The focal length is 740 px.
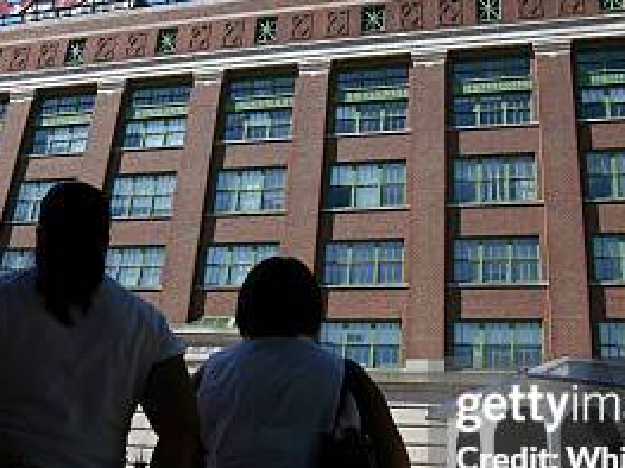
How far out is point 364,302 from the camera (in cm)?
2606

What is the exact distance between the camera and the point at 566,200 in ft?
84.3

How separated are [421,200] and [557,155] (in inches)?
194

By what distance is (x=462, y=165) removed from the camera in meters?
27.9

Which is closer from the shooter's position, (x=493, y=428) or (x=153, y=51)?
(x=493, y=428)

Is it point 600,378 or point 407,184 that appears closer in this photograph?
point 600,378

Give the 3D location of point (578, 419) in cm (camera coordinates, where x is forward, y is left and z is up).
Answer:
(830, -298, -208)

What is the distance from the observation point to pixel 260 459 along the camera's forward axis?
2445 mm

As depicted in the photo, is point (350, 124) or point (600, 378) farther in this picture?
point (350, 124)

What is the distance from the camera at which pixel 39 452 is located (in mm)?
1965

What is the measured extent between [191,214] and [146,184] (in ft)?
10.6

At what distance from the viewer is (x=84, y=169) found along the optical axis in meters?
31.8

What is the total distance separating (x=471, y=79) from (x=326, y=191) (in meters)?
7.27

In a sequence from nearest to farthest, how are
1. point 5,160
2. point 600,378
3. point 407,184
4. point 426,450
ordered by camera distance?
point 600,378 < point 426,450 < point 407,184 < point 5,160

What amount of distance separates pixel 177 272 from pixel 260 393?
26.2m

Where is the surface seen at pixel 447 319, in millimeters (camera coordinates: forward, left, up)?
(25079, -4558, -2905)

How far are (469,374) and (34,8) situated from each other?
28.6 meters

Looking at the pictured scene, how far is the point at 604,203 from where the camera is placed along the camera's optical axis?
2566 cm

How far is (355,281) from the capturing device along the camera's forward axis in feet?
87.7

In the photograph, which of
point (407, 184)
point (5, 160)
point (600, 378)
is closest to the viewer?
point (600, 378)

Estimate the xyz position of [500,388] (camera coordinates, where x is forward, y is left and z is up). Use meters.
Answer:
(9.02, -2.28, -1.89)

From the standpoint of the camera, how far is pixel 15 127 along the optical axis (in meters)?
33.9

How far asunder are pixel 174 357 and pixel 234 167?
2818 centimetres
